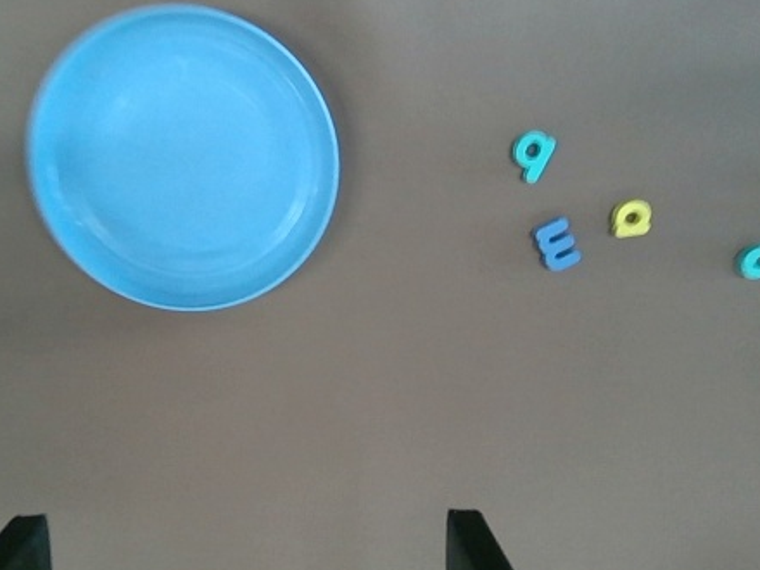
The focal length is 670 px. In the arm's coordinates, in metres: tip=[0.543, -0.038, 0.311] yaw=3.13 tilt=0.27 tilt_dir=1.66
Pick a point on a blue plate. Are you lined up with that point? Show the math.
Blue plate: pixel (182, 159)
Going straight down, the gripper lands at: (264, 201)
Error right in the image ≈ -0.054 m
Error up in the image ≈ 0.030 m
Image right, in the arm's axes = (cos(yaw), sin(yaw)) = (cos(3.13), sin(3.13)) = (-1.000, 0.012)
Image up, in the arm's axes = (-sin(yaw), cos(yaw)) = (-0.012, -1.000)
Move = error right × image right + error up × image up = -0.054 × (-1.000, 0.012) + 0.030 × (-0.012, -1.000) = (0.054, -0.031) m
Target = tip + move = (0.543, -0.038) + (0.054, -0.031) = (0.597, -0.069) m
Length of the move = √(0.054² + (-0.031)²) = 0.062 m
Lined up (within 0.02 m)? 0.062 ≥ 0.02, so no
